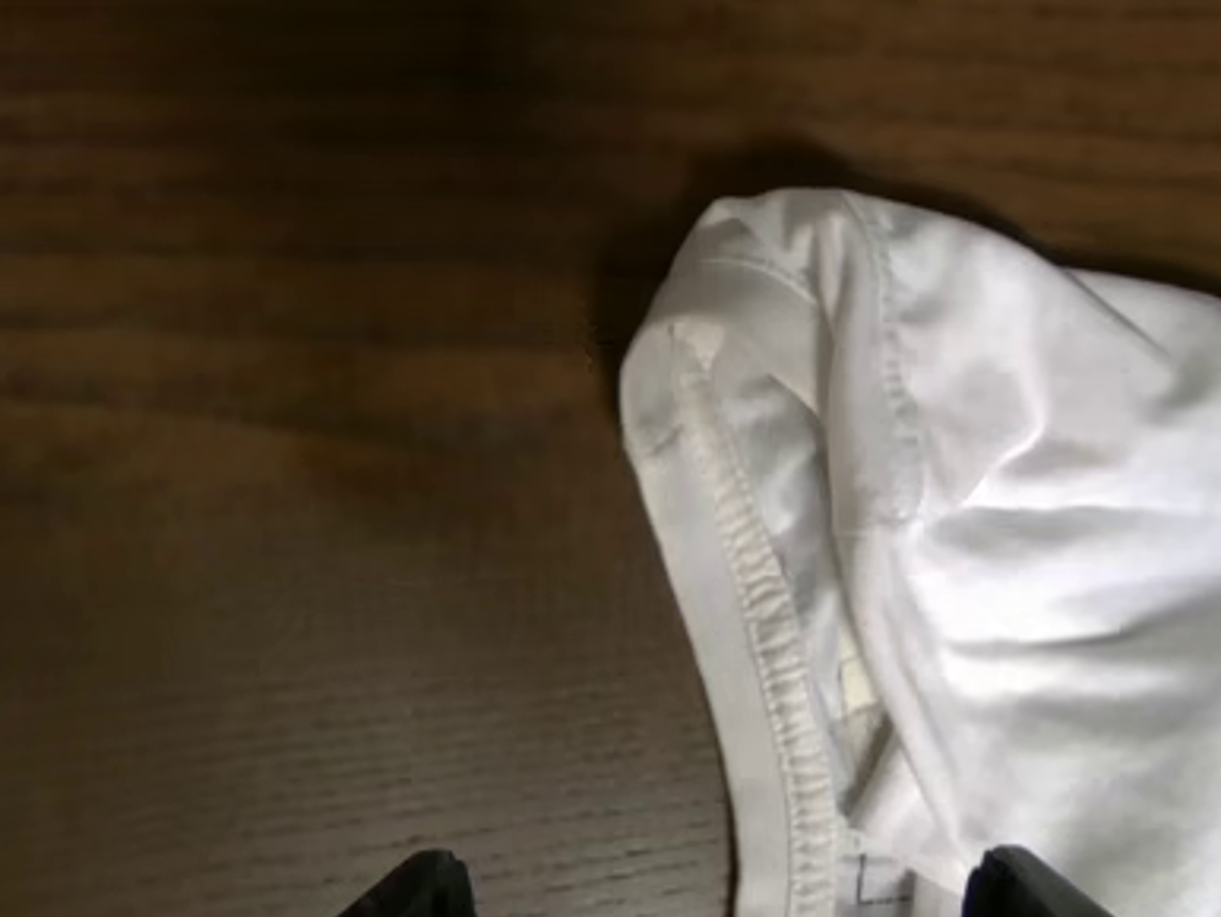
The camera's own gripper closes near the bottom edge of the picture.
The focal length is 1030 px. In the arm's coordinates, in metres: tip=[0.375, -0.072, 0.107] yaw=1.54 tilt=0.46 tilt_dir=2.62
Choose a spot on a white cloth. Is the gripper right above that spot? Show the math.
White cloth: at (1197, 589)
Going straight down, the gripper lands at: (583, 671)
Offset right in the picture ≈ 0.129 m
Offset up in the picture ≈ 0.018 m
Picture right, in the arm's axes = (cos(yaw), sin(yaw)) = (cos(1.54), sin(1.54)) = (0.031, 1.000)
Picture up, in the arm's axes = (-sin(yaw), cos(yaw)) = (-1.000, 0.031)
Move = offset right × picture right + offset up × picture up = 0.129 × (0.031, 1.000) + 0.018 × (-1.000, 0.031) = (-0.014, 0.130) m
New position = tip + move = (0.375, -0.072) + (-0.014, 0.130) = (0.361, 0.058) m
Distance to move = √((-0.014)² + 0.130²) = 0.131 m
Lined up (within 0.02 m)? 0.131 ≥ 0.02, so no
